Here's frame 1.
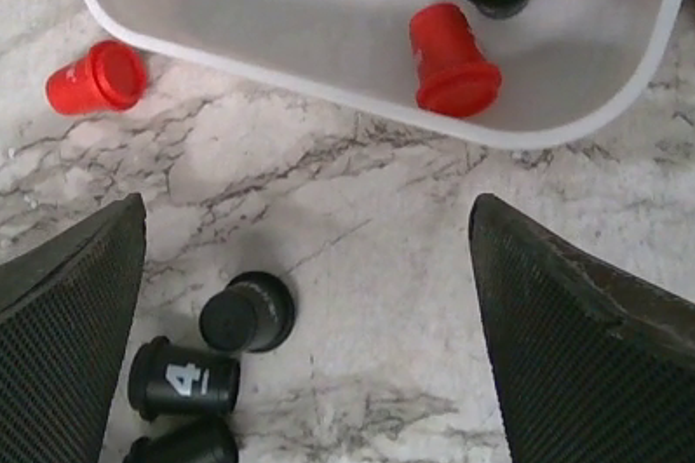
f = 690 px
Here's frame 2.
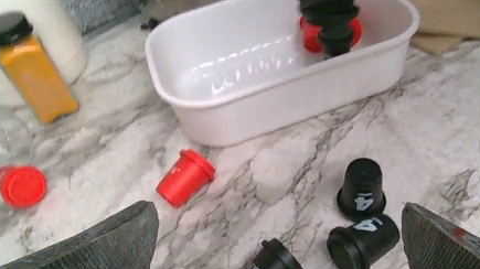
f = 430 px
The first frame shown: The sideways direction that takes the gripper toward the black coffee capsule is left.
